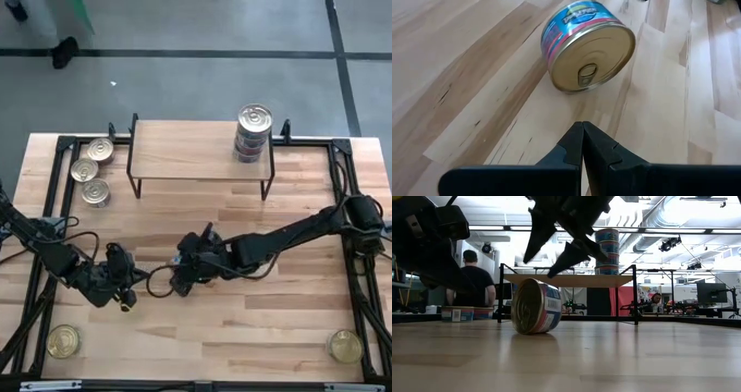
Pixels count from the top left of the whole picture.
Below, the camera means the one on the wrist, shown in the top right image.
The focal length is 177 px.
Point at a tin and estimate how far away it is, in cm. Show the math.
Position in the image: (586, 43)
Endpoints: (551, 78), (613, 15)
Span in pixels = sqrt((613 - 551)^2 + (78 - 15)^2) = 88 px
Actual span ≈ 7.2 cm
Distance from the camera = focal length * actual span / span in pixels = 177 * 7.2 / 88 = 14.5 cm
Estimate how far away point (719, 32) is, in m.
0.354
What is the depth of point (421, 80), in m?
0.167
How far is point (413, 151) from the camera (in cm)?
13.8
